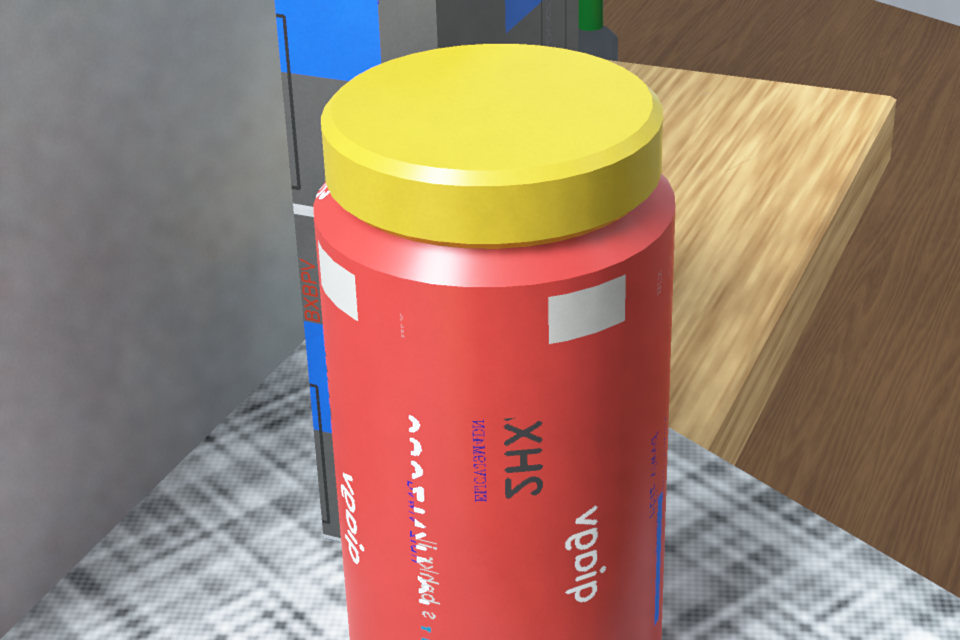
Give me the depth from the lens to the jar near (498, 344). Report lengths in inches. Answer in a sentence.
In camera coordinates, the jar near (498, 344) has a depth of 12.0 inches.

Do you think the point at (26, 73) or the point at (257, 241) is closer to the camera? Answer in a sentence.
In this photo, of the point at (26, 73) and the point at (257, 241), the one closer to the camera is the point at (26, 73).

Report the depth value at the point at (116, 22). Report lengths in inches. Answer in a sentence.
From the lens, the point at (116, 22) is about 15.9 inches away.

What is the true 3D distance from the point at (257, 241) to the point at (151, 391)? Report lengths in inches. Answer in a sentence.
Between the point at (257, 241) and the point at (151, 391), the distance is 2.3 inches.

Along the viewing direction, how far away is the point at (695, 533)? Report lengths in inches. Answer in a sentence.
The point at (695, 533) lies at roughly 17.1 inches from the camera.

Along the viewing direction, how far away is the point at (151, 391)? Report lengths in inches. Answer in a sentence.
The estimated depth of the point at (151, 391) from the camera is 17.6 inches.

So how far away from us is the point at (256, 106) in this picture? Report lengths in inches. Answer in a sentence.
The point at (256, 106) is at a depth of 18.5 inches.

